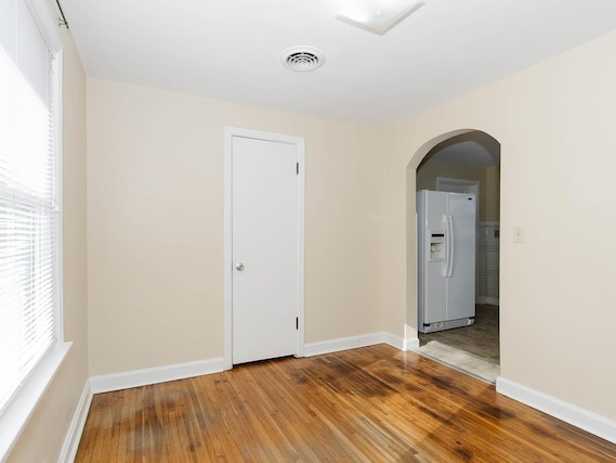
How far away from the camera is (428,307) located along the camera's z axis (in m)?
4.33

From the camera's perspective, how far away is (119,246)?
9.63ft

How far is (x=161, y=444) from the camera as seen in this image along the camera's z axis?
217cm

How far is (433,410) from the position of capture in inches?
97.6

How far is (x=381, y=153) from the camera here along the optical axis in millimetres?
4105

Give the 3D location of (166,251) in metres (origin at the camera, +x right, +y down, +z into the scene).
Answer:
(-1.22, 0.17, 3.09)

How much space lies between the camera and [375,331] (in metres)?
4.06

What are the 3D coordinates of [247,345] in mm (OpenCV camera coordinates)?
(-578, 1093, 3415)

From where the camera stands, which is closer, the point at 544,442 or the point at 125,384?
the point at 544,442

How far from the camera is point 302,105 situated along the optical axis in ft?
11.1

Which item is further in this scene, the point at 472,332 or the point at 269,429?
the point at 472,332

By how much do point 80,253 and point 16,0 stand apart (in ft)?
5.40

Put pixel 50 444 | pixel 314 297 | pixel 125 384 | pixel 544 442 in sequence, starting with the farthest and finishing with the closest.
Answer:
pixel 314 297
pixel 125 384
pixel 544 442
pixel 50 444

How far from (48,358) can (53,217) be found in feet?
2.35

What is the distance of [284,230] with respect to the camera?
3.59 metres

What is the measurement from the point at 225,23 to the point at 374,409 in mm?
2716

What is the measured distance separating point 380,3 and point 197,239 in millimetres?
2300

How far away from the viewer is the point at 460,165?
20.0 ft

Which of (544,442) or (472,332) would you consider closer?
(544,442)

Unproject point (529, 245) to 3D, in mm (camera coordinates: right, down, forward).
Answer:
(1669, 105, 2580)

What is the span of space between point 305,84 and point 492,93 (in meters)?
1.53

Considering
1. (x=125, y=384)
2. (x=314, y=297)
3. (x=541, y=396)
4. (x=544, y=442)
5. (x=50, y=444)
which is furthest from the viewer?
(x=314, y=297)

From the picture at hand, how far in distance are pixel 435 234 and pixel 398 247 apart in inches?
31.5
